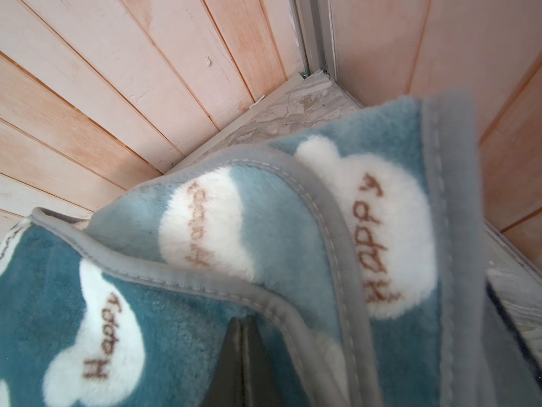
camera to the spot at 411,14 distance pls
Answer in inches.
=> 7.1
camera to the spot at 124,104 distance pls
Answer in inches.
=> 9.9
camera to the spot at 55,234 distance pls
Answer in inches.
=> 5.2
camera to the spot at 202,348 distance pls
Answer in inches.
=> 3.5
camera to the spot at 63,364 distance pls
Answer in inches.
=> 4.1
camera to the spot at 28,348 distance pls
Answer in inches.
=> 4.3
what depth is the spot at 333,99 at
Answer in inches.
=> 10.9
